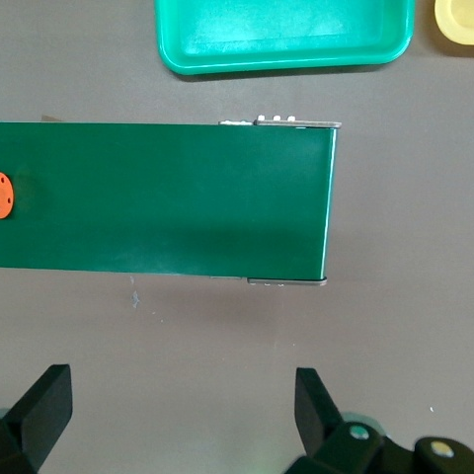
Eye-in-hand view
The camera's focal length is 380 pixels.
### State the distance between the gripper fingertips and the yellow tray at <469, 22>.
A: 104 cm
B: 68 cm
C: 45 cm
D: 29 cm
C

